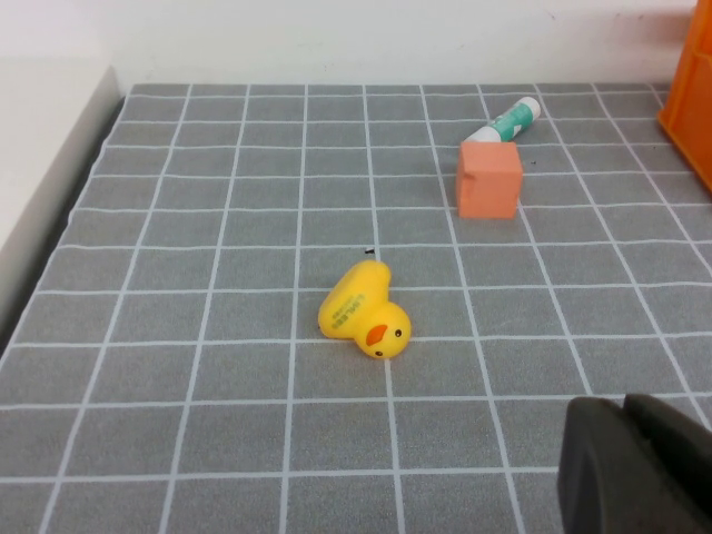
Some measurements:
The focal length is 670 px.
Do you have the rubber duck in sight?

Yes.

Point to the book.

Not visible.

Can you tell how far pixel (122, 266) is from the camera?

40 centimetres.

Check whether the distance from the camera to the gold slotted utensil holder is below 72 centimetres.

Gold slotted utensil holder not found.

